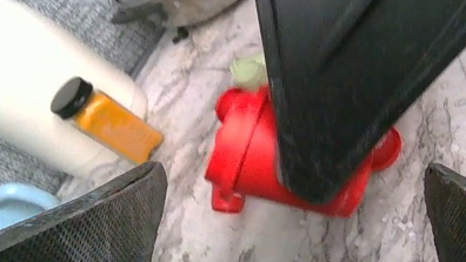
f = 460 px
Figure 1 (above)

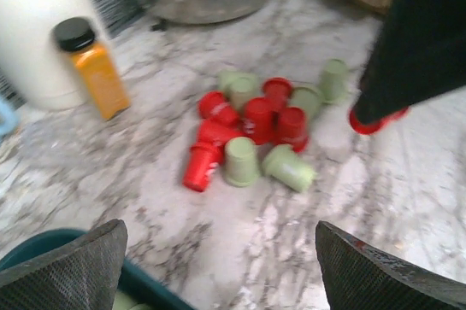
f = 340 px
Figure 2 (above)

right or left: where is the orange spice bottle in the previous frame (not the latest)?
left
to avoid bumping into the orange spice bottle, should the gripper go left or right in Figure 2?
right
